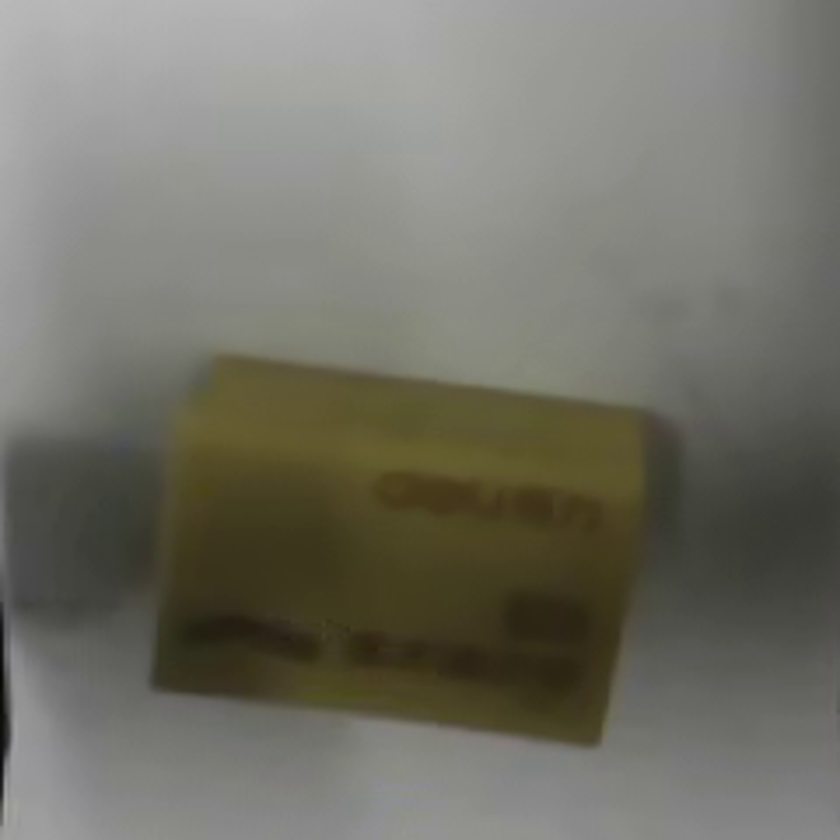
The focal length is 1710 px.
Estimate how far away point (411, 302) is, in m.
0.11
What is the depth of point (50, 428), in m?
0.12
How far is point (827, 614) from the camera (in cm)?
12.1
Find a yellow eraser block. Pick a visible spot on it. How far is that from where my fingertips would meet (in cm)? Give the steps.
Where the fingertips would meet: pixel (432, 617), depth ≈ 12.1 cm
Yellow eraser block: pixel (383, 547), depth ≈ 10.9 cm
Ahead = object depth − fingertip depth = 10.9 − 12.1 = -1.2 cm
Right of the fingertips ≈ -0.3 cm
Down from the fingertips ≈ -0.7 cm
Total distance = √(ahead² + right² + down²) = √((-1.2)² + (-0.3)² + (-0.7)²) = 1.4 cm
